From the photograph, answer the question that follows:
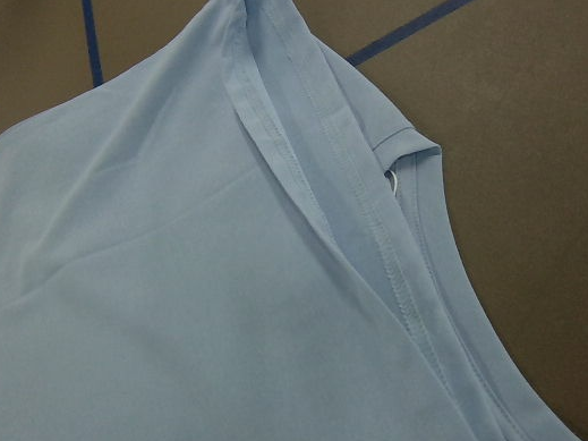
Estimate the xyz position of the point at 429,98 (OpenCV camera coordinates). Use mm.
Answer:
(78, -70, 300)

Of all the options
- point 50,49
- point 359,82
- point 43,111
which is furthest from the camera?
point 50,49

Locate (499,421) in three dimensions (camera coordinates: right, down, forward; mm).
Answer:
(89, 87, 222)

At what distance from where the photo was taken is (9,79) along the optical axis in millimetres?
499

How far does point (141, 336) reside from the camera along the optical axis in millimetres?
320

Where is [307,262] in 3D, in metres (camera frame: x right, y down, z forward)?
(0.008, 0.023, 0.289)

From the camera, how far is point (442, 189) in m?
0.274

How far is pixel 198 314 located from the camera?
30.8 centimetres

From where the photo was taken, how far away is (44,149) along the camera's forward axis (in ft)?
1.394

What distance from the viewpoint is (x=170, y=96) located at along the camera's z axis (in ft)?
1.261

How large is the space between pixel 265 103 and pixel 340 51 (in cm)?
6.0

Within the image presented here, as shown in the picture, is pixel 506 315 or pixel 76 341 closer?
pixel 506 315

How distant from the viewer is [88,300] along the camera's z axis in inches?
13.67

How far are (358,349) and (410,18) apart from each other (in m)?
0.206

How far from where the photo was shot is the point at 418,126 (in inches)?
11.65

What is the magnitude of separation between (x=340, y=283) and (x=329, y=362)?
0.133 ft

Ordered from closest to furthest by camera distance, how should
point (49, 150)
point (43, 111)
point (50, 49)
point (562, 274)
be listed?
point (562, 274)
point (49, 150)
point (43, 111)
point (50, 49)

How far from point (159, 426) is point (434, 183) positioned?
20.2cm

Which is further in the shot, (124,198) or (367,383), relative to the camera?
(124,198)

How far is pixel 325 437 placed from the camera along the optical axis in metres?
0.250

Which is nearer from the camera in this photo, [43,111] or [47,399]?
[47,399]

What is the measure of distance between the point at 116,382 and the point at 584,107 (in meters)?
0.300

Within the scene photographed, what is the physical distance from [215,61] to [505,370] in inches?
10.86
